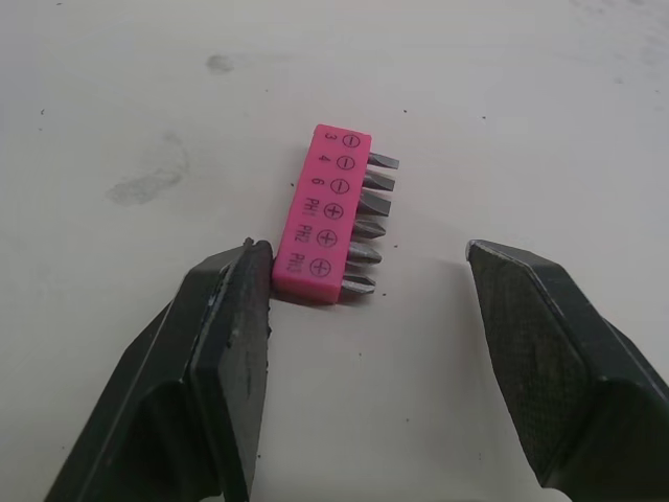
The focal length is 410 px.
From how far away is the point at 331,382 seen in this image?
93 millimetres

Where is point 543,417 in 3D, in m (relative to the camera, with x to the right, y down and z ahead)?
(0.034, 0.027, 0.066)

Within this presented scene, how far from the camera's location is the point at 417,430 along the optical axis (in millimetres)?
88

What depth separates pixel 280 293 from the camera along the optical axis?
0.336 feet

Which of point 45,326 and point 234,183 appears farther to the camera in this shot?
point 234,183

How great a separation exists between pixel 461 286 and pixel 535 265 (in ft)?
0.11

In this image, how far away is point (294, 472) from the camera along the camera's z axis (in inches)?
3.22

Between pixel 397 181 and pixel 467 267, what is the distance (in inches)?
1.32

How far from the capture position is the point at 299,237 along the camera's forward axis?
10.0 cm

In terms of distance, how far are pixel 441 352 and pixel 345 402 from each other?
26 millimetres

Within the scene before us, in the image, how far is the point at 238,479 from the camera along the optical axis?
0.209ft

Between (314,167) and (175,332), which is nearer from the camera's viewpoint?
(175,332)

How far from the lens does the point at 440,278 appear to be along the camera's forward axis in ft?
0.36

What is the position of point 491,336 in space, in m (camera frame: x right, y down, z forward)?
(0.036, 0.019, 0.093)

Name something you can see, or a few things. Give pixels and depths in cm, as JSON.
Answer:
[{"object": "pink bit holder", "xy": [326, 213], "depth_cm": 10.3}]

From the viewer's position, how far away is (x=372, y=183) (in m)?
0.12

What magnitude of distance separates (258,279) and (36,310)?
0.05m

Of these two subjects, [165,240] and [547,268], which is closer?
[547,268]
